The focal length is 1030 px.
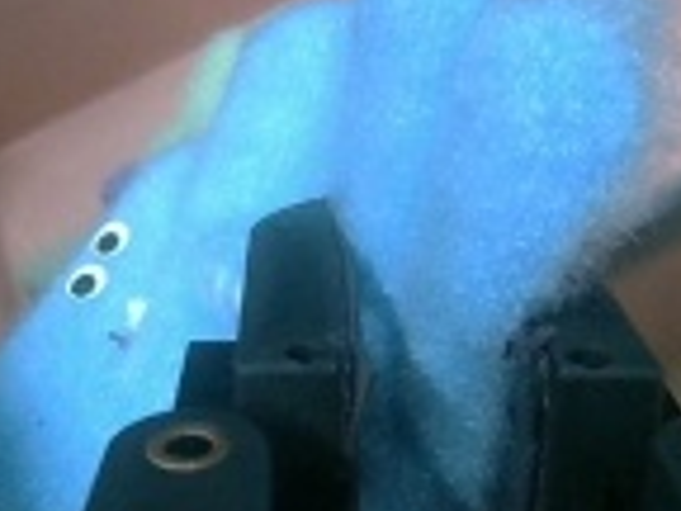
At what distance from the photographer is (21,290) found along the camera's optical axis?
0.308 m

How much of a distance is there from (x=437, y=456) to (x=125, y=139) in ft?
0.867

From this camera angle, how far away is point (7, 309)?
1.000 feet

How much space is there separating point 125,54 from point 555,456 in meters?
0.286

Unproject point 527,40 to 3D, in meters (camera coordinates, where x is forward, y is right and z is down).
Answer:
(0.095, 0.017, -0.020)

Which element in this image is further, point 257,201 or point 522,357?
point 257,201

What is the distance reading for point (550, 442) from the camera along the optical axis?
0.076 metres

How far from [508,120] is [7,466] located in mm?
60

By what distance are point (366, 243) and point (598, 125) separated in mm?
23

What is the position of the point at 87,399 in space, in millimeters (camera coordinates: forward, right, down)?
(103, -26, 15)

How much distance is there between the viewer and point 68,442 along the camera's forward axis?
0.331 feet

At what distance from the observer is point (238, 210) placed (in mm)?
108

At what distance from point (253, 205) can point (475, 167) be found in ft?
0.087

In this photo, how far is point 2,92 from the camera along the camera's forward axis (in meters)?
0.326

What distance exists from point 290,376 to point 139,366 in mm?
34

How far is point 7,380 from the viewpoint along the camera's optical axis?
0.112 metres

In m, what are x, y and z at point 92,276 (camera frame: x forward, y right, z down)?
(0.117, -0.028, 0.002)

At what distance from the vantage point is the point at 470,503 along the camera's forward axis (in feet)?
0.280

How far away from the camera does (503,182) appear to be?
8.9 centimetres
